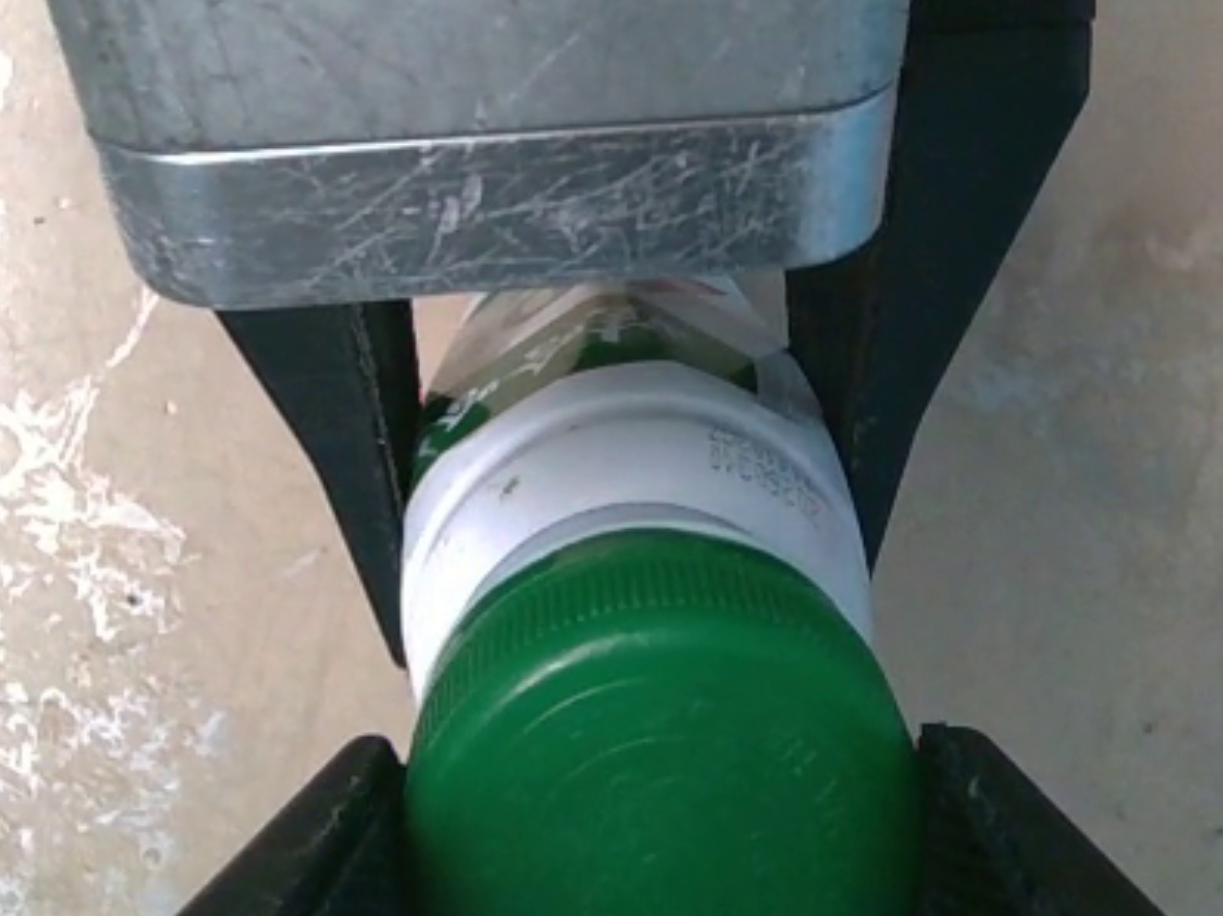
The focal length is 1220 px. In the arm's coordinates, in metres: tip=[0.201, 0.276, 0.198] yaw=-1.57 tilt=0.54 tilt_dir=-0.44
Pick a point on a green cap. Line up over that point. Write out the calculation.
Green cap: pixel (665, 768)
Spot straight below the gripper: (668, 795)
Gap right in the picture: about -0.002 m
Gap up in the picture: about 0.005 m
Picture right, in the arm's axes = (cos(yaw), sin(yaw)) = (cos(-1.57), sin(-1.57)) = (0.001, -1.000)
Picture up, in the arm's axes = (-sin(yaw), cos(yaw)) = (1.000, 0.001)
Move = gap right * picture right + gap up * picture up = -0.002 * (0.001, -1.000) + 0.005 * (1.000, 0.001) = (0.005, 0.002) m
Goal = tip + move = (0.201, 0.276) + (0.005, 0.002) = (0.206, 0.278) m
Length of the move = sqrt(0.005^2 + 0.002^2) = 0.005 m
Lined up to begin with (within 0.02 m)? 0.005 < 0.02, so yes
